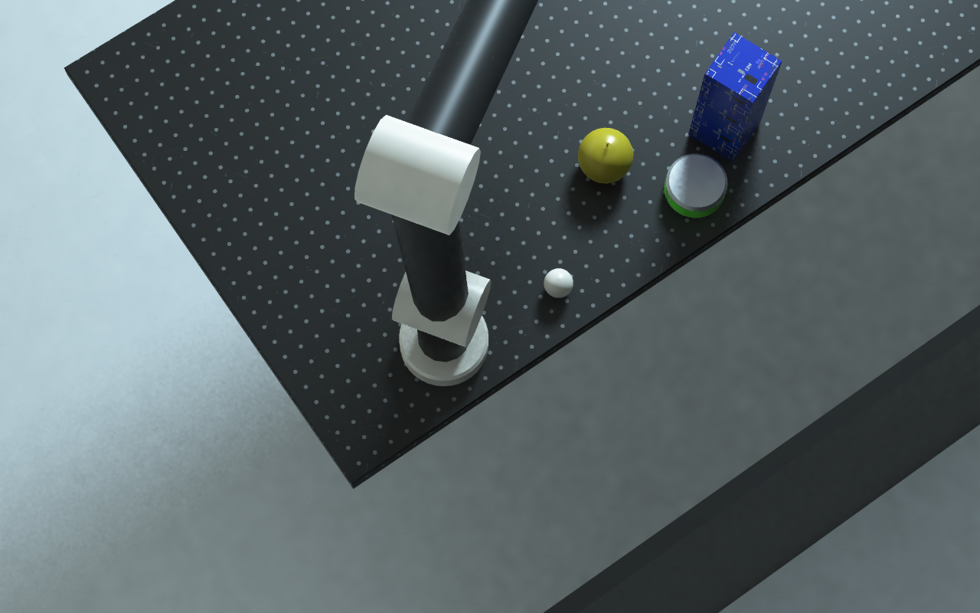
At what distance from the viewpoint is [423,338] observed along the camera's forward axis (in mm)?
2467

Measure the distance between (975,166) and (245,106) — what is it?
63.67 inches

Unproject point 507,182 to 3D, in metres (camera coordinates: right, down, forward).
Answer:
(0.024, -0.172, 2.653)

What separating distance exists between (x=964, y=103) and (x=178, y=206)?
1.749 metres

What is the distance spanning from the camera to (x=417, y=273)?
2143mm

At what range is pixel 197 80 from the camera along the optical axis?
2697 mm

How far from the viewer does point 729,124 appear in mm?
2568

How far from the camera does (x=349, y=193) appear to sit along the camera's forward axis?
264.6 centimetres

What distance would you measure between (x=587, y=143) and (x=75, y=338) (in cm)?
134.3

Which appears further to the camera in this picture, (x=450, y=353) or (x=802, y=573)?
(x=802, y=573)

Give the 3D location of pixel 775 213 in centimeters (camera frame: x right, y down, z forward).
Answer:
(54.6, -17.8, 364.0)

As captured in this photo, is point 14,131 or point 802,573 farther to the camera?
point 14,131

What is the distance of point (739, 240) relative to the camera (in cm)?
362.3

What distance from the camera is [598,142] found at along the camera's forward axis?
2.598 metres

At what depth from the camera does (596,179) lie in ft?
8.585

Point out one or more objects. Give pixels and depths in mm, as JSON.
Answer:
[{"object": "box", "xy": [733, 96], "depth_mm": 2490}, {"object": "ball", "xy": [558, 283], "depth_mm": 2567}]

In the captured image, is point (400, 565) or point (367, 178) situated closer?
point (367, 178)

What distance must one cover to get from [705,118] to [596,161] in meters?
0.160
